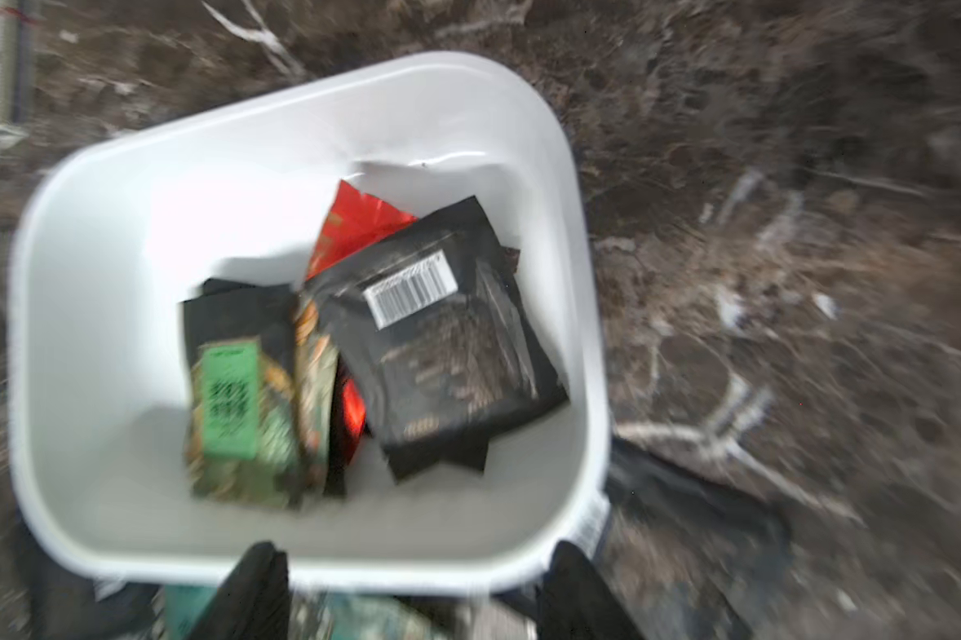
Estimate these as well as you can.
am i left of the storage box located at (112,297)
Write 1 for yes and 0 for no.
0
What depth would a depth sensor at the camera report for the storage box located at (112,297), in centimetres?
27.6
